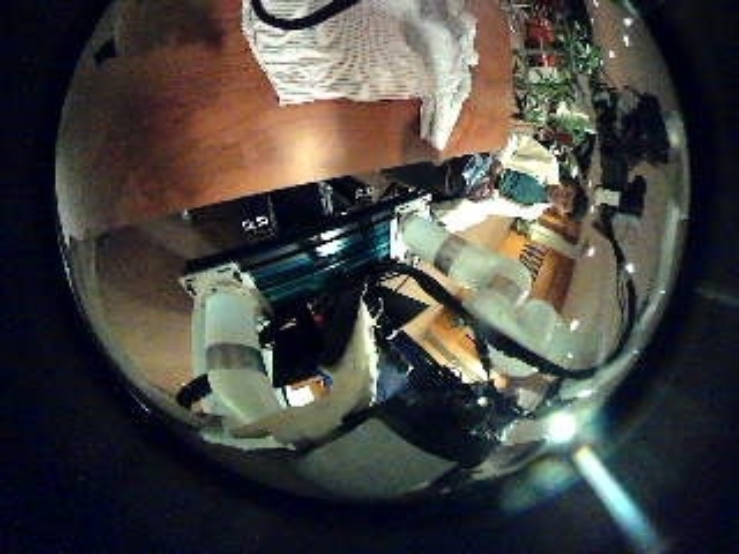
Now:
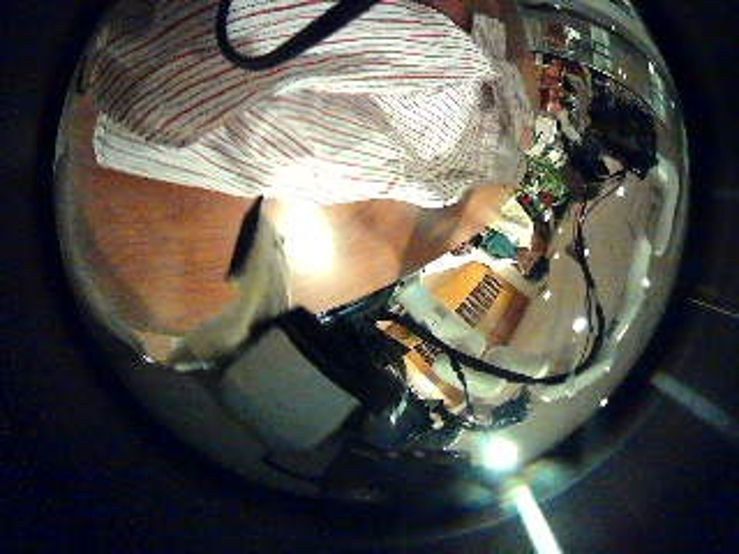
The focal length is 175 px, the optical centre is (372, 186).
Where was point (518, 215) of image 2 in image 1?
[538, 152]
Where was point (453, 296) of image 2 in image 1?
hidden
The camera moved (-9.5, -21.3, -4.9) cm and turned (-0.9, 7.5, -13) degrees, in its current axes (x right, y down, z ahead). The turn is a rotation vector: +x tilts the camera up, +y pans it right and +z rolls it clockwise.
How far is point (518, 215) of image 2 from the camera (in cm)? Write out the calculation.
Match in image 1: (538, 152)
Lens distortion: too large to triangulate
Depth by eye ≈ 99.0 cm
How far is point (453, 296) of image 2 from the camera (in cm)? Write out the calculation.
Match in image 1: hidden, so can't triangulate
Depth by eye ≈ 425.2 cm
